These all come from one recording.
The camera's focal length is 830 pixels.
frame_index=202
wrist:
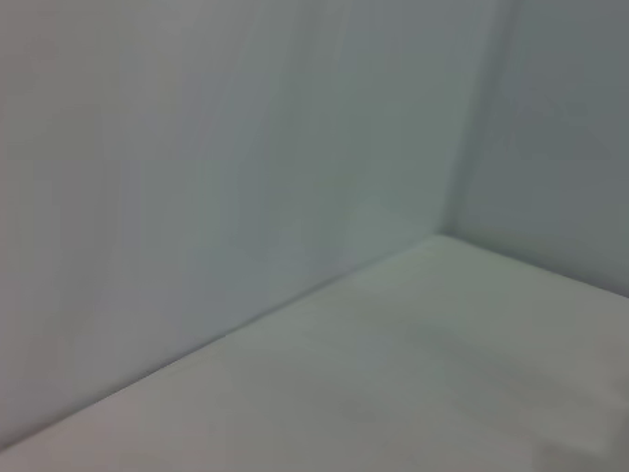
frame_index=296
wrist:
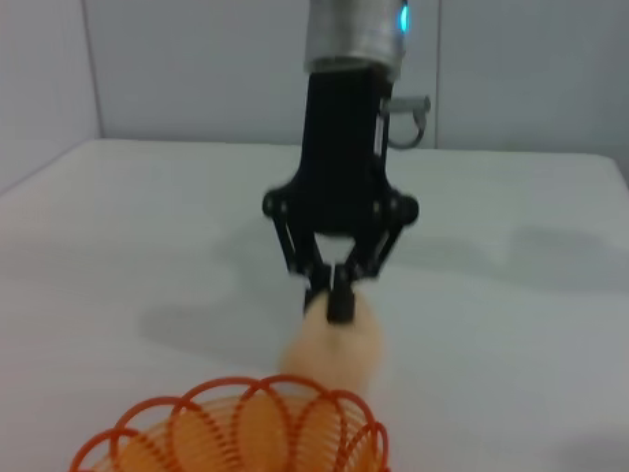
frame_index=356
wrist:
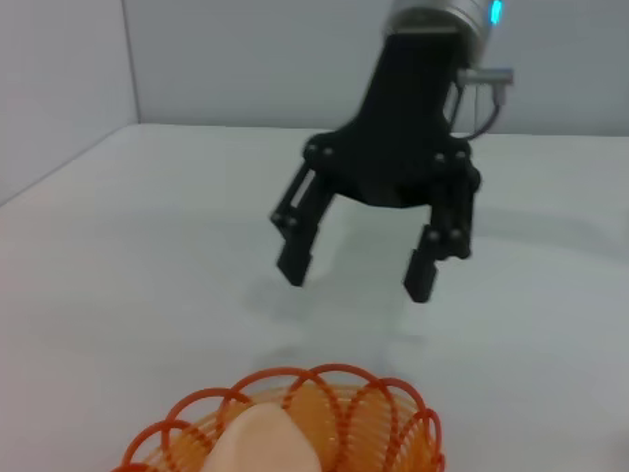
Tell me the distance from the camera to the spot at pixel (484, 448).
417 mm
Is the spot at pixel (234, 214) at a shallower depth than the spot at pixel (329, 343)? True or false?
false
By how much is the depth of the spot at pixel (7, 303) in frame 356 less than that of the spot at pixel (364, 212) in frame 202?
194 mm
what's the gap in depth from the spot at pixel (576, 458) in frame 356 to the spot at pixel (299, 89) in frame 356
483 mm
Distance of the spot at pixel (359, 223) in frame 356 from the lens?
679 mm
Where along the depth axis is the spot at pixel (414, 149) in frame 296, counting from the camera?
912 mm
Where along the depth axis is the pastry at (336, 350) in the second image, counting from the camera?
455 mm
